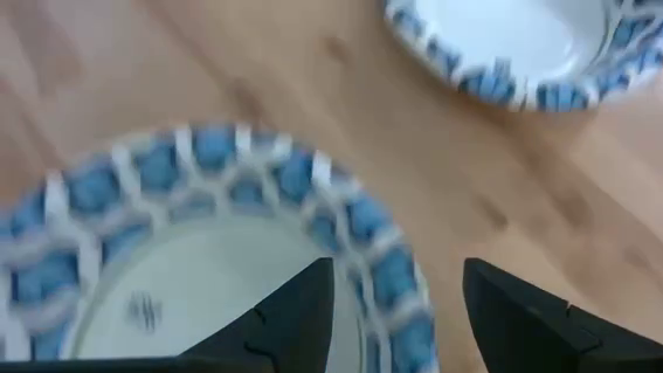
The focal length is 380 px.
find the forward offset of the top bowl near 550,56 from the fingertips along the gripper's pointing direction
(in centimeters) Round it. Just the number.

17

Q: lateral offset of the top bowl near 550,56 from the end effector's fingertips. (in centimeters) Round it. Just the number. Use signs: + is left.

-10

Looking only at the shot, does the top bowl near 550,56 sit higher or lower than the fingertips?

higher

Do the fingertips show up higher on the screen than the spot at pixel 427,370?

yes

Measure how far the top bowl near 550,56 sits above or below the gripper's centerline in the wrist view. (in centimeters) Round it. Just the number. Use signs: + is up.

+6

